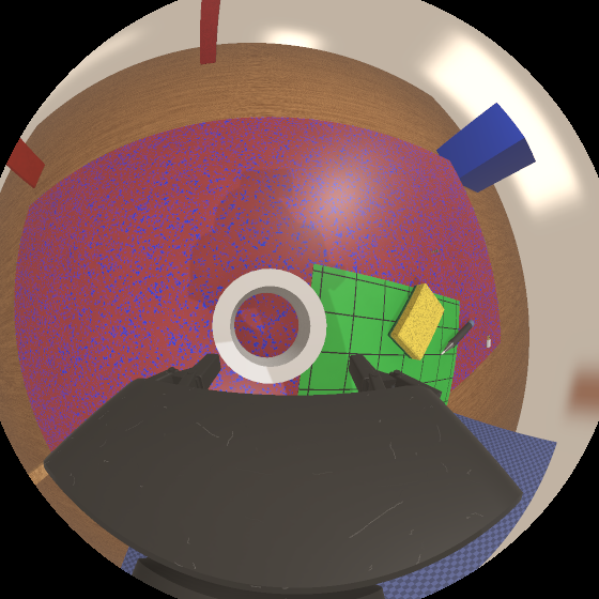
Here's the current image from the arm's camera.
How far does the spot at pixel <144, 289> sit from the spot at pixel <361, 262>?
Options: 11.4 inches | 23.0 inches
11.4 inches

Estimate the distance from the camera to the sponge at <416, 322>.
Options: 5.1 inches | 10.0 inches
10.0 inches

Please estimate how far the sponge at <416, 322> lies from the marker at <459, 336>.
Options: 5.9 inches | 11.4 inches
5.9 inches

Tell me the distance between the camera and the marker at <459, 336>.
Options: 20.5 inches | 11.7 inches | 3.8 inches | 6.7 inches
11.7 inches

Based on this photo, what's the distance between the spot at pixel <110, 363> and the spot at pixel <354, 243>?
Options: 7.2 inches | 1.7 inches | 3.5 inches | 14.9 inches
14.9 inches

